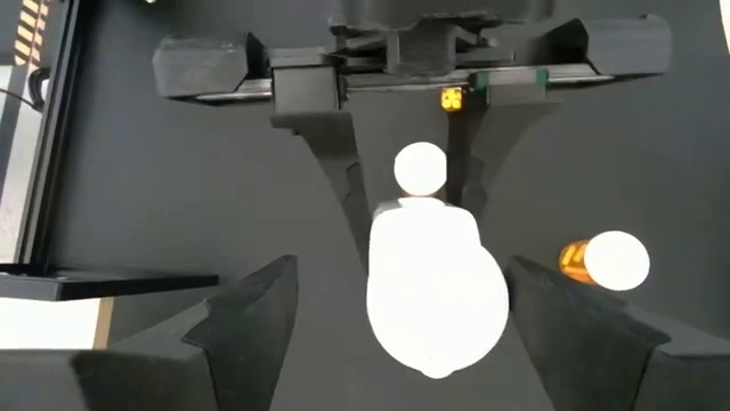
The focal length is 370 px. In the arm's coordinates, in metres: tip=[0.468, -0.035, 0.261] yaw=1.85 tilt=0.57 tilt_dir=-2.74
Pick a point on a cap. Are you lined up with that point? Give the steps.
Cap: pixel (437, 290)
Going straight down, the gripper lands at: (402, 273)
Gap right in the picture ≈ 0.009 m
Gap up in the picture ≈ -0.006 m
Picture right, in the arm's axes = (cos(yaw), sin(yaw)) = (cos(1.85), sin(1.85)) = (-0.276, 0.961)
Picture up, in the arm's axes = (-sin(yaw), cos(yaw)) = (-0.961, -0.276)
Move = gap right · picture right + gap up · picture up = 0.009 · (-0.276, 0.961) + (-0.006) · (-0.961, -0.276) = (0.003, 0.010) m
New position = tip + move = (0.468, -0.035) + (0.003, 0.010) = (0.471, -0.025) m
Distance to move = √(0.003² + 0.010²) = 0.010 m
Lined up (within 0.02 m)? 0.010 < 0.02, so yes
